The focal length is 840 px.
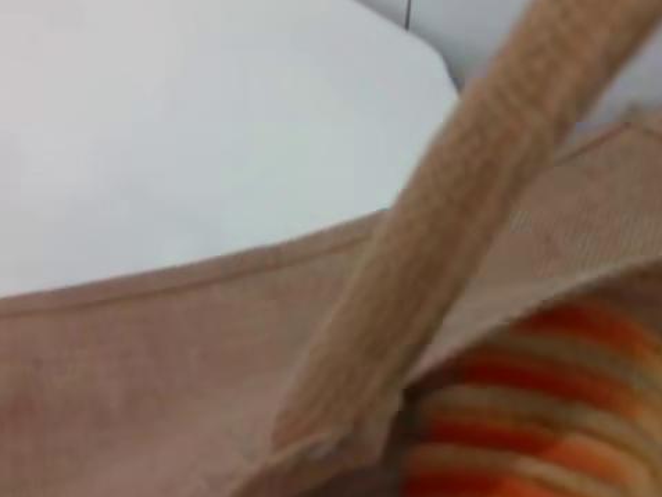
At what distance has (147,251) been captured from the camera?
381mm

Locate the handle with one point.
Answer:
(476, 207)

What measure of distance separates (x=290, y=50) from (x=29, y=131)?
5.93 inches

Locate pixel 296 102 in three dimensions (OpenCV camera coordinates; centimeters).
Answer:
(-1.9, -7.9, 45.5)

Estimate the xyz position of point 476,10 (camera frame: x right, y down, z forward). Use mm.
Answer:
(80, -130, 470)

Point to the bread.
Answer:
(533, 492)

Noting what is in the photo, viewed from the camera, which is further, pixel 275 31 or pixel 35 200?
pixel 275 31

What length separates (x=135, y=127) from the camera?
0.440 meters

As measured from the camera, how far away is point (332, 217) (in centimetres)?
39.6

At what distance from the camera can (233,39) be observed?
1.616 ft

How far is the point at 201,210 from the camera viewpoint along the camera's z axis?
40.0cm

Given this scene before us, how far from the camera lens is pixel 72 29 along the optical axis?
497mm

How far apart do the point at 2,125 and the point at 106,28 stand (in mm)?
96

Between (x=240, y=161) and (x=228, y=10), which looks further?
(x=228, y=10)

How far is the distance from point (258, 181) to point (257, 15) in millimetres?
144

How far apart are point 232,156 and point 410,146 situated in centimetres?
9.0

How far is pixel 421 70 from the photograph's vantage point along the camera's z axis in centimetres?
47.3

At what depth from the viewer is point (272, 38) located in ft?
1.621
